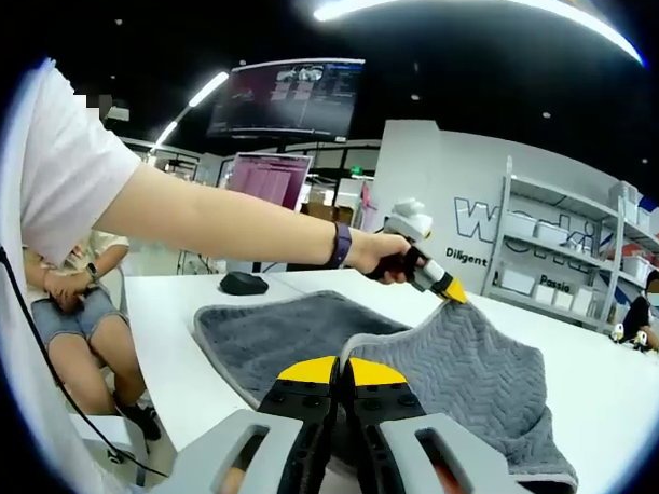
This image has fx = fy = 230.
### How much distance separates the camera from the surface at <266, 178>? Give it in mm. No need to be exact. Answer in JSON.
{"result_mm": 703}

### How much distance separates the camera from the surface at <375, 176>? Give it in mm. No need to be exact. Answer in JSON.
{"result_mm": 2697}

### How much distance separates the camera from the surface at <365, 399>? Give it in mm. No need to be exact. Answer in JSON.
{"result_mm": 72}

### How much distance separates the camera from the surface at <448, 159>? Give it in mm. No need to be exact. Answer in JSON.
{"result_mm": 2266}

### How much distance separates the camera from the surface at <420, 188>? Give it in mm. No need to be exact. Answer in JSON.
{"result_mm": 2449}

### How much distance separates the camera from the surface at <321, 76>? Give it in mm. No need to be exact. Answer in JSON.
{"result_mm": 600}

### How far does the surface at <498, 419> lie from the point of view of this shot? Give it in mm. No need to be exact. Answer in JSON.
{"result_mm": 106}

